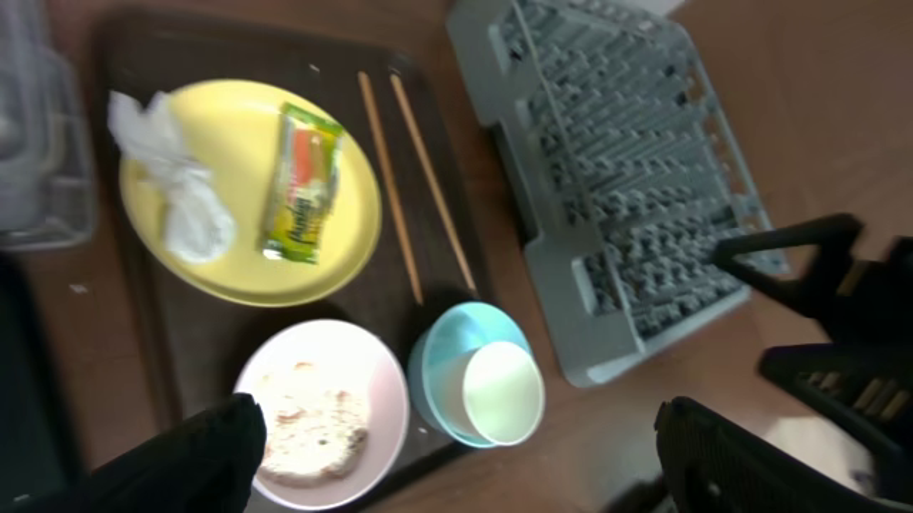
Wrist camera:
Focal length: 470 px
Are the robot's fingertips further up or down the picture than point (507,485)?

The robot's fingertips are further up in the picture.

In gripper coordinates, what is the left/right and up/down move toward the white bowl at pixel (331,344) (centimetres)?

To center the white bowl at pixel (331,344) on the tool axis, the gripper moves 9.5 cm to the left and 13.6 cm down.

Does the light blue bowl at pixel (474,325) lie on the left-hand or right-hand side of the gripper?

Right, no doubt.

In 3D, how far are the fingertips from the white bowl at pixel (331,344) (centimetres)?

approx 26.6 cm

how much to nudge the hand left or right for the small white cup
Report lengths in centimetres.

2.5 cm to the right, more or less.

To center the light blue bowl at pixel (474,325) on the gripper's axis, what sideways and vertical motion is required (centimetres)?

You'd move 1.3 cm to the right and 17.5 cm down.

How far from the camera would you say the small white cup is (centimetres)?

Depth: 35.1 cm.

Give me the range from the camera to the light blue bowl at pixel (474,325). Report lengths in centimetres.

The depth is 43.2 cm.

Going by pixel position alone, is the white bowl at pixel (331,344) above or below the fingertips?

The white bowl at pixel (331,344) appears above the fingertips in the frame.

